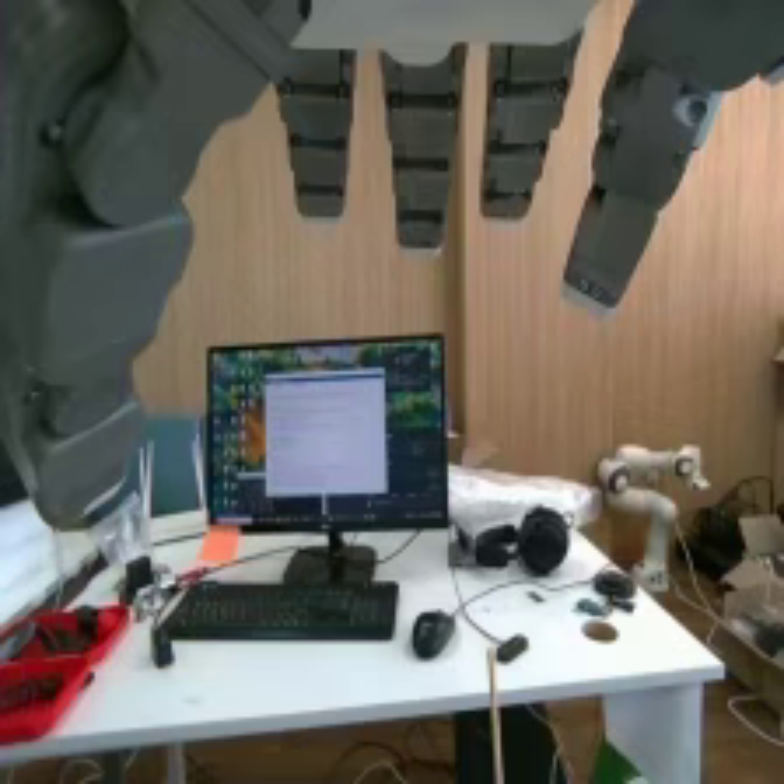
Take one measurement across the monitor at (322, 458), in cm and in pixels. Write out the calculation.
Real size ≈ 54.2 cm
Opposite edges: (208, 458), (446, 458)
Size in pixels = 446 − 208 = 238 px
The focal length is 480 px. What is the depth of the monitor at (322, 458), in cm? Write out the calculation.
Depth = focal length × real size / size in pixels = 480 × 54.2 / 238 = 109.3 cm
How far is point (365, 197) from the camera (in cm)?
277.7
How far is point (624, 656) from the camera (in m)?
0.785
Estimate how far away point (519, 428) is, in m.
2.676
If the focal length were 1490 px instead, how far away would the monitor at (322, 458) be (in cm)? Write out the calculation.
Depth = focal length × real size / size in pixels = 1490 × 54.2 / 238 = 339.3 cm
